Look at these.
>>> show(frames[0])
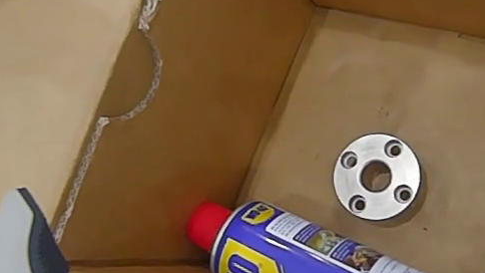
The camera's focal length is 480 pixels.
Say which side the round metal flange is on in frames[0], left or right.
Right

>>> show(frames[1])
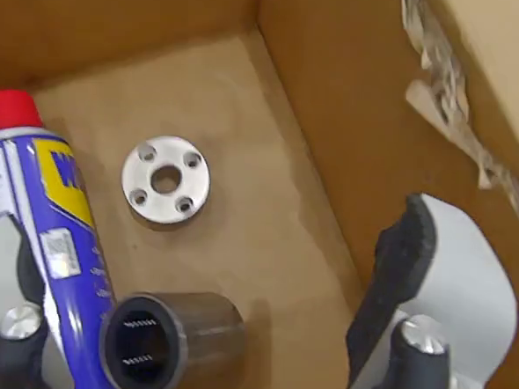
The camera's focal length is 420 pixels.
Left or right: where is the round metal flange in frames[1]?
Left

